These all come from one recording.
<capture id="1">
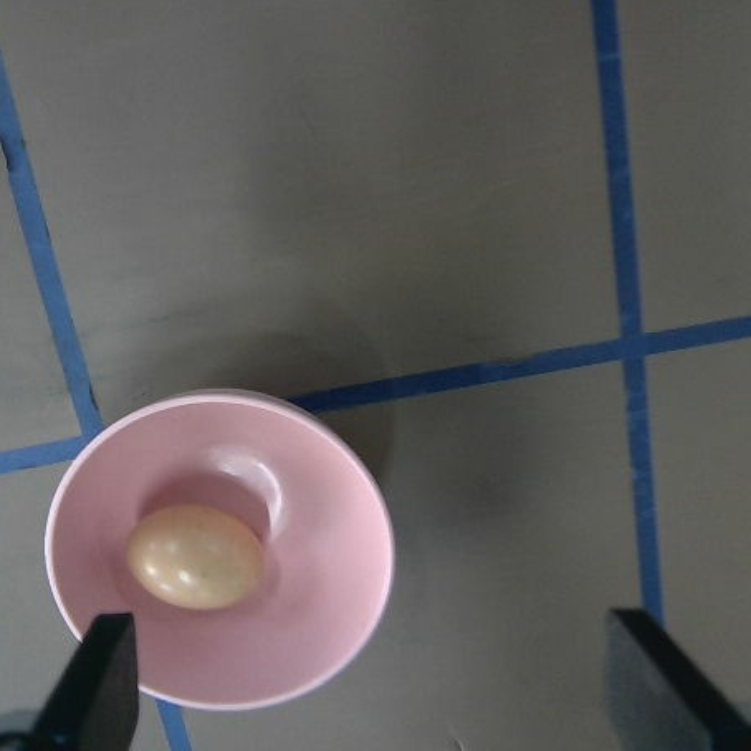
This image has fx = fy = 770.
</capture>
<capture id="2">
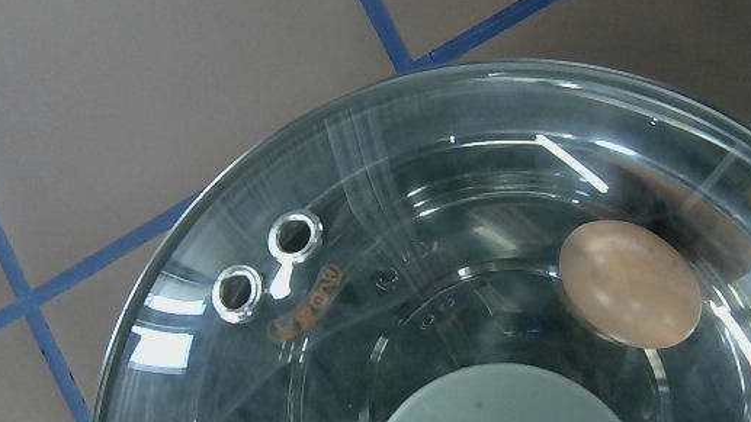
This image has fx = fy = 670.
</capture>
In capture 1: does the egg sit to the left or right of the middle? left
